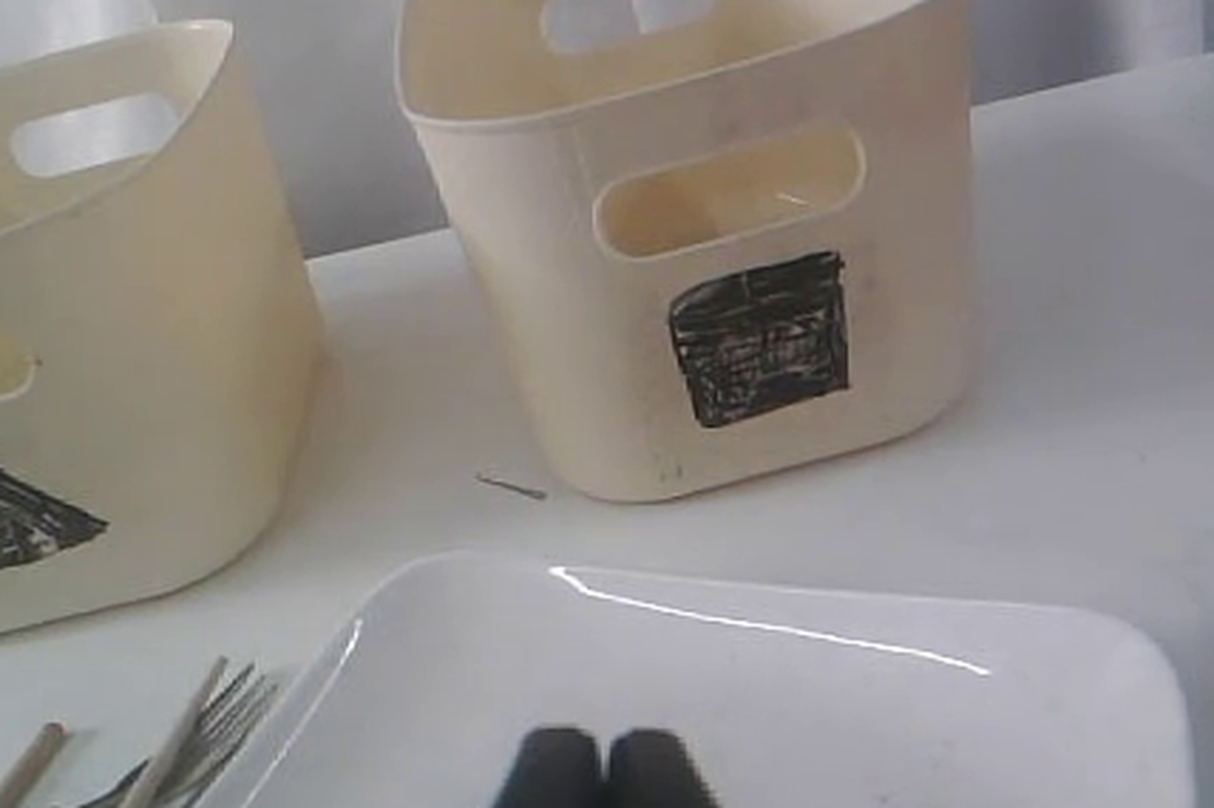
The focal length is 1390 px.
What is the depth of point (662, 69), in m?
0.576
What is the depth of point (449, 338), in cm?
56.6
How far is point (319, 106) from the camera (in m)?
0.722
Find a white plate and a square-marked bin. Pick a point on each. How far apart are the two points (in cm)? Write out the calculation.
White plate: at (957, 778), depth: about 30.0 cm
Square-marked bin: at (710, 214), depth: about 55.2 cm
Offset across the image: about 16.7 cm
Depth offset = 55.2 - 30.0 = 25.2 cm
Distance = sqrt(offset across the image^2 + depth offset^2) = sqrt(16.7^2 + 25.2^2) = 30.2 cm
